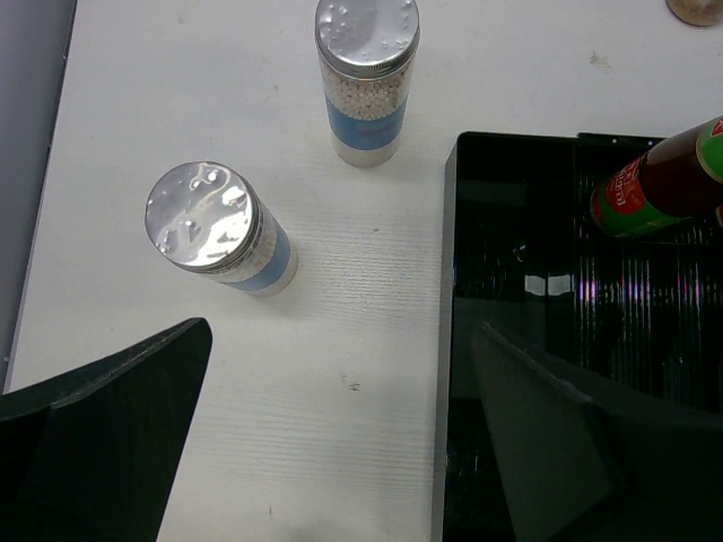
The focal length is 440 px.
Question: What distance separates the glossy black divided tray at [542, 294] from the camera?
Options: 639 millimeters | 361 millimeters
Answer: 361 millimeters

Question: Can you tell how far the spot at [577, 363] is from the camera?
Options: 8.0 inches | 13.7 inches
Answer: 13.7 inches

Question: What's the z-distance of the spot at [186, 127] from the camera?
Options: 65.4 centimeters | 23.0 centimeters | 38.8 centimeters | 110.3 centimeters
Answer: 38.8 centimeters

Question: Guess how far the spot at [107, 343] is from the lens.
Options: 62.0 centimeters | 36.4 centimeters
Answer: 36.4 centimeters

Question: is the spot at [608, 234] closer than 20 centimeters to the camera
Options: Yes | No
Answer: No

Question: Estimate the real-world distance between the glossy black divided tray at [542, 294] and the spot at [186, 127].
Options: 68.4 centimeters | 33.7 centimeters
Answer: 33.7 centimeters

